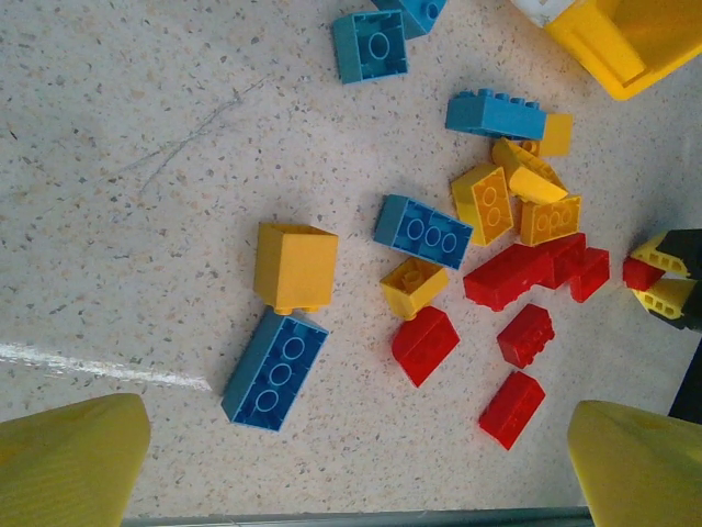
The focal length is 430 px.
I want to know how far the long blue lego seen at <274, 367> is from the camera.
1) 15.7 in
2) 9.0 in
2)
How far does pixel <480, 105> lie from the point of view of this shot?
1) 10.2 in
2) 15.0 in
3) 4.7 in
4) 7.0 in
1)
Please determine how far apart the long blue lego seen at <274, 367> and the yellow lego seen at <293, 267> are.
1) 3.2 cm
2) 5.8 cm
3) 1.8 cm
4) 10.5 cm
2)
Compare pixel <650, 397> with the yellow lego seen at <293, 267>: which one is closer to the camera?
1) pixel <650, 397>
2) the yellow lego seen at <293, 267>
2)
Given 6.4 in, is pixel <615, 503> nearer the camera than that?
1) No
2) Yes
2)
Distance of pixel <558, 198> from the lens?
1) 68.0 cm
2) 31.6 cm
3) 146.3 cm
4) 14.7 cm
2)
